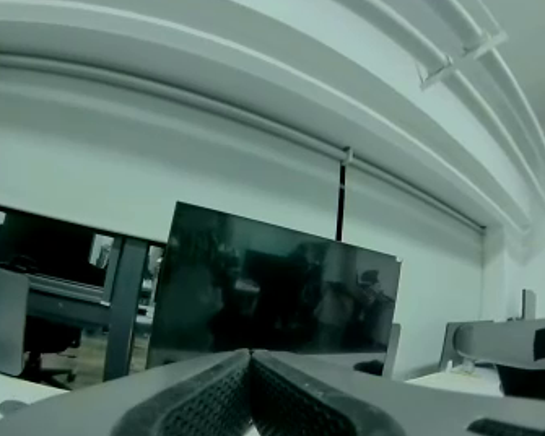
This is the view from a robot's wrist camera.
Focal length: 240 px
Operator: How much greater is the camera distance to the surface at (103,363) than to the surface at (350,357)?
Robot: 11.1 cm
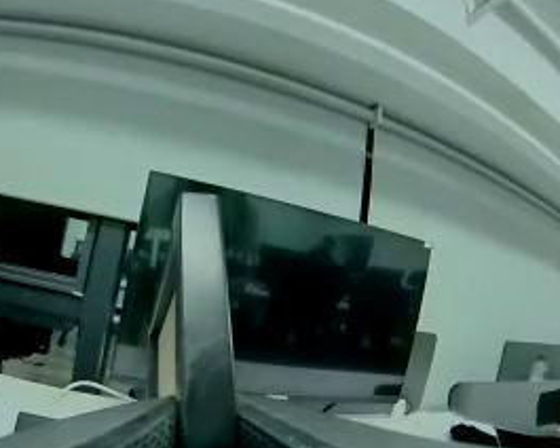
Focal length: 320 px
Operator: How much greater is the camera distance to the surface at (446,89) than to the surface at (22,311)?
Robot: 41.4 cm
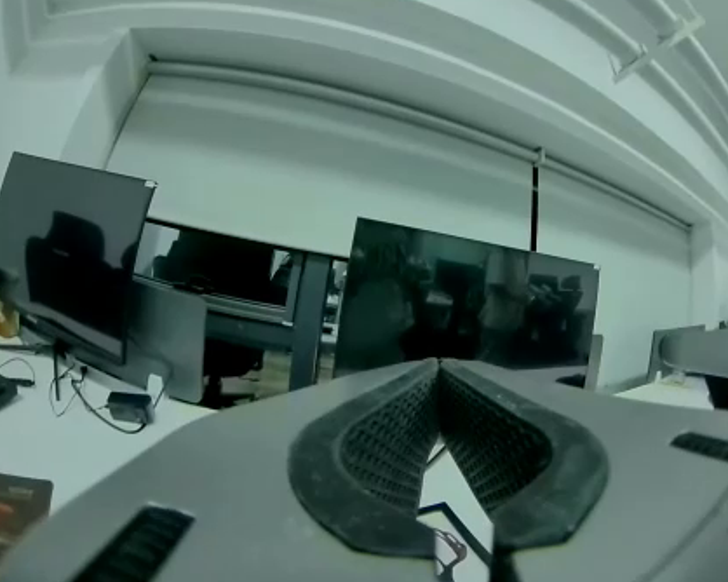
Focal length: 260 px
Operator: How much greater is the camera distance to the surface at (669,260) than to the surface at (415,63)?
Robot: 39.1 cm
